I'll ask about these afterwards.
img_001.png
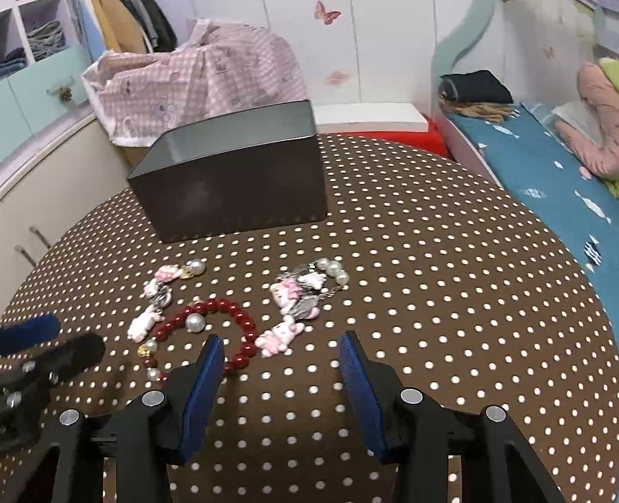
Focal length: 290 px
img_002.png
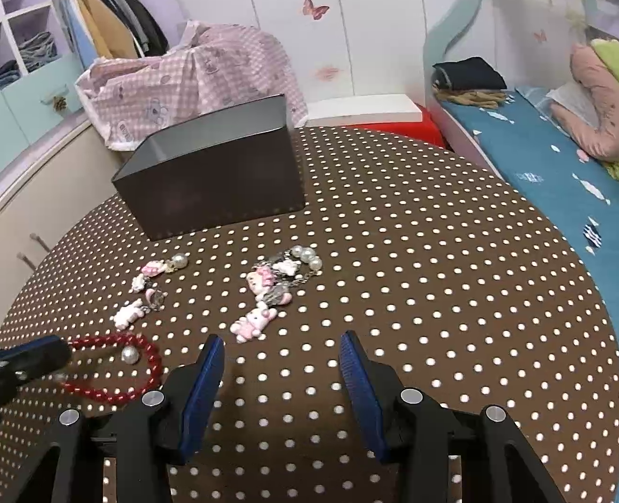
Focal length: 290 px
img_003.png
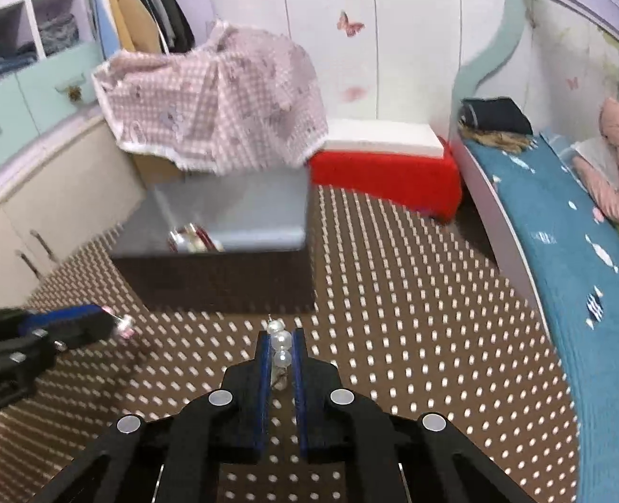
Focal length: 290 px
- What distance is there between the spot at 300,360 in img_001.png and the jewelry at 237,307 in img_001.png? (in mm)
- 51 mm.
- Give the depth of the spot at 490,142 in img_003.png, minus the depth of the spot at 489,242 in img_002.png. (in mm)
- 851 mm.
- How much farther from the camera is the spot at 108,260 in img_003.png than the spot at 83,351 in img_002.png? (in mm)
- 112 mm.
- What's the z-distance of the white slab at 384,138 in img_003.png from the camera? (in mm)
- 1183 mm.
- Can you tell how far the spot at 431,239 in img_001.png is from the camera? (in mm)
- 197 mm.
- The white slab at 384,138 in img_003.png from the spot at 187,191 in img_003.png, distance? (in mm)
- 1122 mm.
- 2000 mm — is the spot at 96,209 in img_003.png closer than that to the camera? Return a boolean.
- True
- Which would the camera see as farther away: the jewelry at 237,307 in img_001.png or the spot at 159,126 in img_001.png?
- The spot at 159,126 in img_001.png.
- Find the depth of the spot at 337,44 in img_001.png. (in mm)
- 1176 mm.
